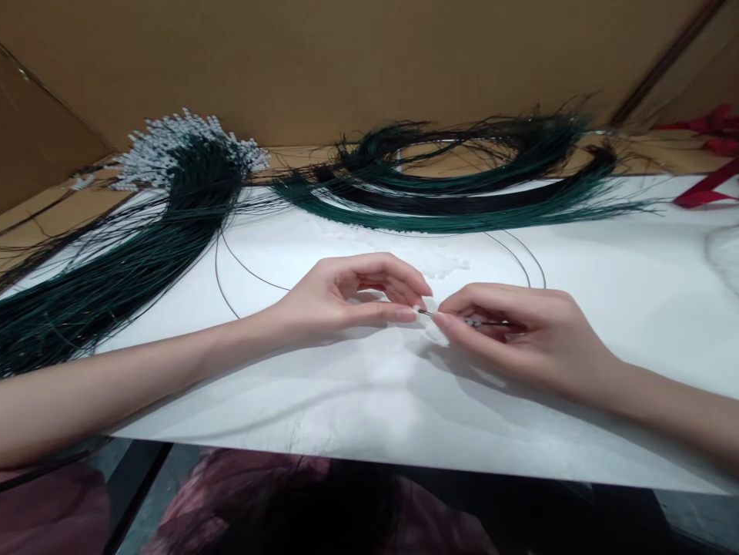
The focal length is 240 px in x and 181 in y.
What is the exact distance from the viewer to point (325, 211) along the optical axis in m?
0.33

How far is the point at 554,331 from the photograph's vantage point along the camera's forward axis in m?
0.13

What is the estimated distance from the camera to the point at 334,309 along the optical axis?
0.510 feet

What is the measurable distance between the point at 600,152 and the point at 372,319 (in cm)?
47.4

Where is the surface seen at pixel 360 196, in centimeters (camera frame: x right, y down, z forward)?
(-1.3, -14.9, 34.1)

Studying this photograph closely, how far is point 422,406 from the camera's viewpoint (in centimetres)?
16.4

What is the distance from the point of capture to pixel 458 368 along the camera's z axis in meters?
0.18

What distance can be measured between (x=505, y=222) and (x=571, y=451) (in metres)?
0.27

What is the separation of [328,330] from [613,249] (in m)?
0.31

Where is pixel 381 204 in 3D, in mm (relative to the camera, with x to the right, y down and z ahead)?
(15, -129, 328)

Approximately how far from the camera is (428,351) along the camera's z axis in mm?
190

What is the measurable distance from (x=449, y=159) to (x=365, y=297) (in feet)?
1.12

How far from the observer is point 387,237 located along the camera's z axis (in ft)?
0.93

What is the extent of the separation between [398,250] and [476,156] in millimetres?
272

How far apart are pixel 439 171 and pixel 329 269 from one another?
0.32 metres

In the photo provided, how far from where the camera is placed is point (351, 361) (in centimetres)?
18.9

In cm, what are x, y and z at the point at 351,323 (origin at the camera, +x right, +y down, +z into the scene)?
(-1.2, 4.1, 15.8)

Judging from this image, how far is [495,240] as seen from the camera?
0.884ft
